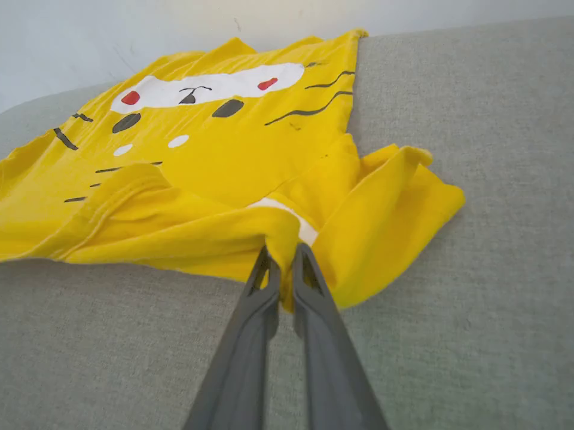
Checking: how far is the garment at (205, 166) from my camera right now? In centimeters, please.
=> ~23.5 centimeters
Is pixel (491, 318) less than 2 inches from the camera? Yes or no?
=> No
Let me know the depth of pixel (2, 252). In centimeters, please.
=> ~22.1 centimeters
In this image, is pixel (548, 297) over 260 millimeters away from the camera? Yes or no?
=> No
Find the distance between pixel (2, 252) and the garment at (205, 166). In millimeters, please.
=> ~170 millimeters
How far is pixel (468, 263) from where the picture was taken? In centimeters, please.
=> ~14.6 centimeters
